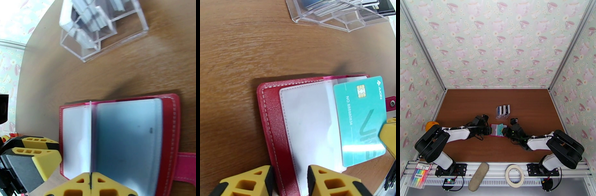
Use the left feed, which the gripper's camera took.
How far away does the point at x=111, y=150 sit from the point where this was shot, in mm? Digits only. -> 116
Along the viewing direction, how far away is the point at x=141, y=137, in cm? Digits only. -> 9.8
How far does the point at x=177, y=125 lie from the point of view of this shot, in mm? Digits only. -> 81
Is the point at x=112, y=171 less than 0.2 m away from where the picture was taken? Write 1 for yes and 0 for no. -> 1
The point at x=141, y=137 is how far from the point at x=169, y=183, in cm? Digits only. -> 4.5
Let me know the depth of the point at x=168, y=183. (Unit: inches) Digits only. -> 2.9
